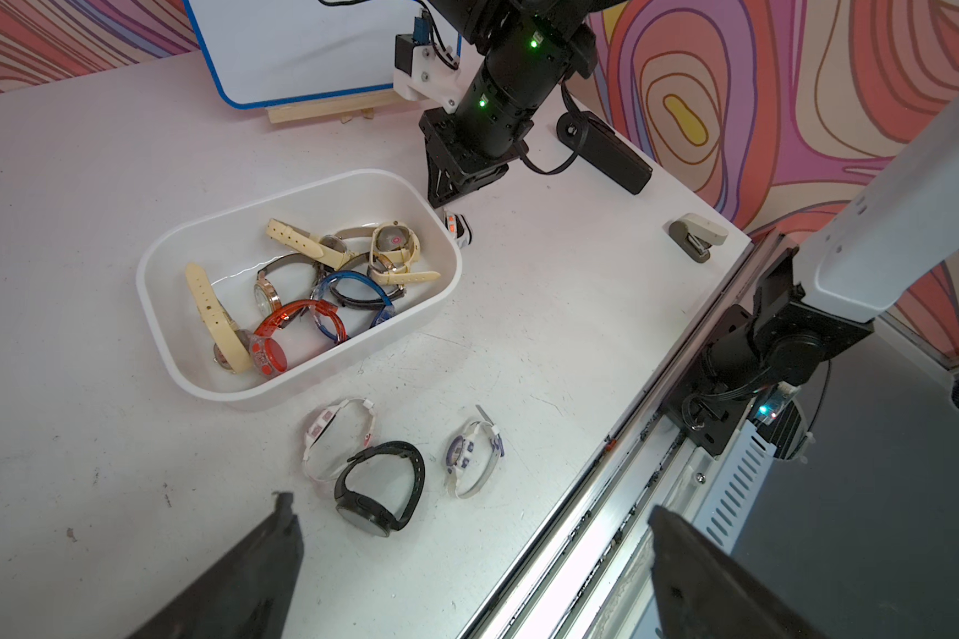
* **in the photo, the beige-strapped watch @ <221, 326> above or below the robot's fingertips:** Above.
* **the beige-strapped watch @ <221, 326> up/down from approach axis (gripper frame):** Down 4 cm.
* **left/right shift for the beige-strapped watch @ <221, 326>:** Left 20 cm.
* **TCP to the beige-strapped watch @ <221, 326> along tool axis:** 20 cm.
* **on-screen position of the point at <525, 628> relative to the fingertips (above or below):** Below.
